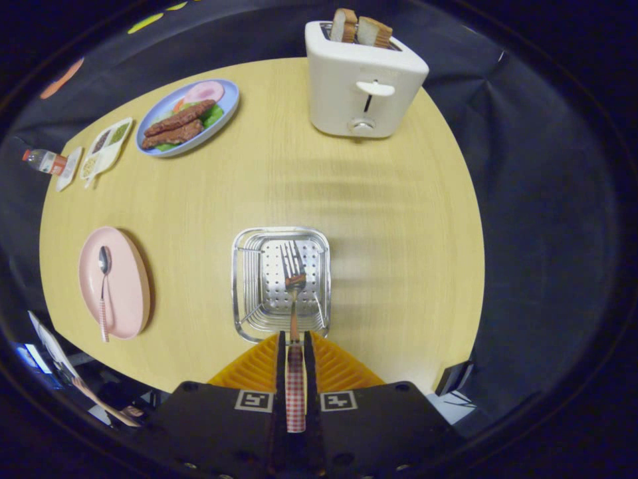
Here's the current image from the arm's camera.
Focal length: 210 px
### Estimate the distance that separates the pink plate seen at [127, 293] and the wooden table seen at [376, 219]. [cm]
roughly 40.4 cm

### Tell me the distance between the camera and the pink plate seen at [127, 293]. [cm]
roughly 22.9 cm

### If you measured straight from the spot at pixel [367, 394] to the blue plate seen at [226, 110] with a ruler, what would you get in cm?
roughly 40.3 cm

